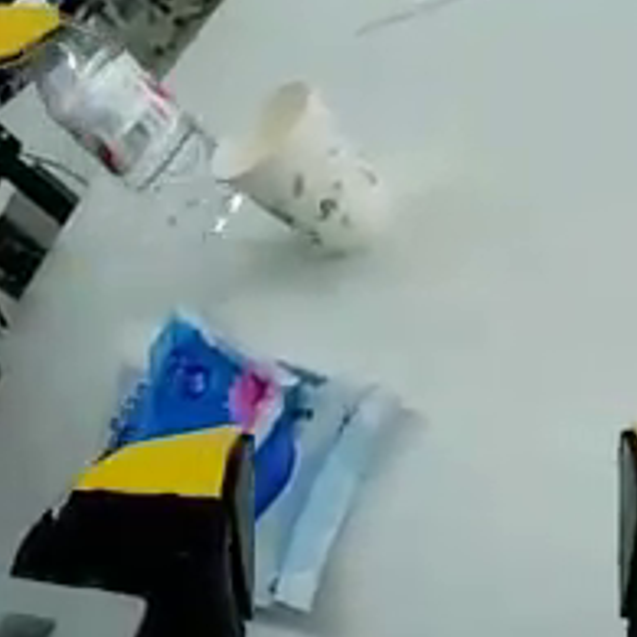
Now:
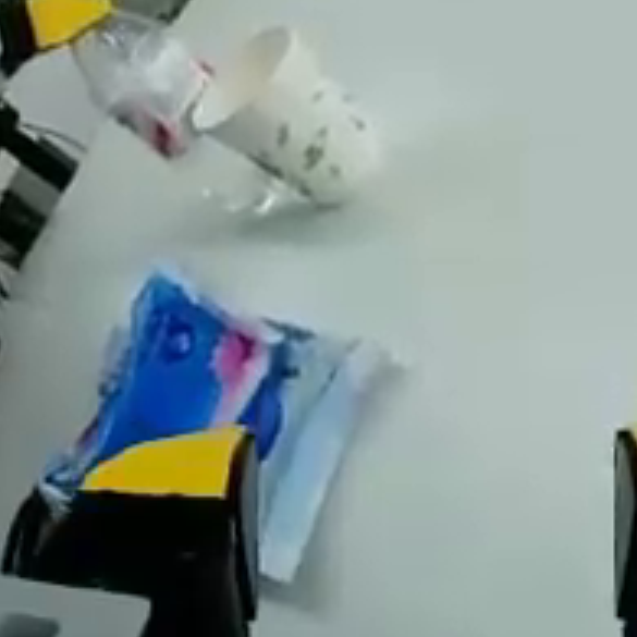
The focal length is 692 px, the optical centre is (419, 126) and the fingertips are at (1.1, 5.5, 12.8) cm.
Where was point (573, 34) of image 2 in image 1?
[578, 97]
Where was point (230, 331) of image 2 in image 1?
[245, 373]
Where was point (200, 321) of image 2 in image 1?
[217, 363]
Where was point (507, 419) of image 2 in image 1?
[516, 462]
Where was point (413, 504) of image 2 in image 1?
[425, 540]
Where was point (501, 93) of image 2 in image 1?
[508, 152]
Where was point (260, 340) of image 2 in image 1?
[274, 382]
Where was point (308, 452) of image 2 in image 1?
[323, 491]
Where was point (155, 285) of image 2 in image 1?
[174, 329]
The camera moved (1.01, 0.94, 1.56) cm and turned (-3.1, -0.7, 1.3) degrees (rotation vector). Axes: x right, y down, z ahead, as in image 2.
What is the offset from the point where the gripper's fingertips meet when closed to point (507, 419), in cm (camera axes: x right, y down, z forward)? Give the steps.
In image 1: (516, 462)
Lens distortion: too large to triangulate
Estimated depth ≈ 21.3 cm
Right of the camera ≈ 2.9 cm
Down from the camera ≈ 9.7 cm
From the fingertips = (right, down, depth) - fingertips = (2.9, 9.7, 21.3) - (1.1, 5.5, 12.8) = (1.8, 4.2, 8.5) cm
Between the fingers? no
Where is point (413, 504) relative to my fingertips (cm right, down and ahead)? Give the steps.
In image 1: (425, 540)
Lens distortion: too large to triangulate
Estimated depth ≈ 21.2 cm
Right of the camera ≈ -0.2 cm
Down from the camera ≈ 13.0 cm
From the fingertips = (right, down, depth) - fingertips = (-0.2, 13.0, 21.2) - (1.1, 5.5, 12.8) = (-1.3, 7.5, 8.4) cm
Between the fingers? no
